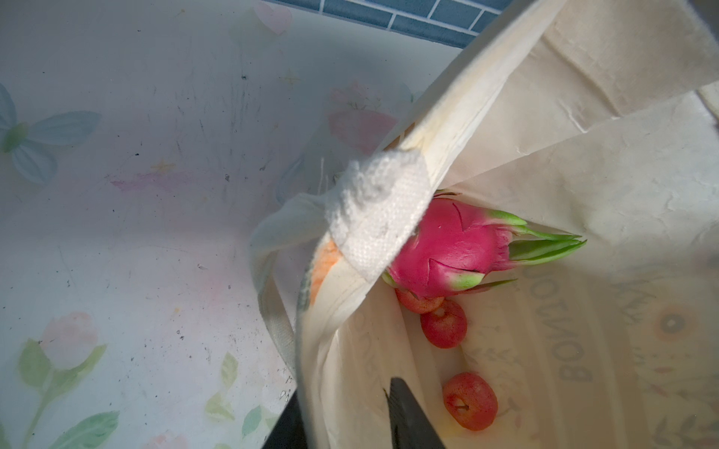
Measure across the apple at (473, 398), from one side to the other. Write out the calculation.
True size ≈ 5.1 cm
Edges: (452, 416), (489, 386)
Size in the image = √((489 − 452)² + (416 − 386)²) = 48 px
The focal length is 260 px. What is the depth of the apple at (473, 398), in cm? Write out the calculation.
Distance = focal length × true size / size in the image = 260 × 5.1 / 48 = 27.6 cm
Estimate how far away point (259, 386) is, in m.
0.265
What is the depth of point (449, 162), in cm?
8.7
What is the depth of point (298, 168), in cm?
32.7
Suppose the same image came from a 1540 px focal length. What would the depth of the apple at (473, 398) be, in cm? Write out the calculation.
Distance = focal length × true size / size in the image = 1540 × 5.1 / 48 = 163.6 cm
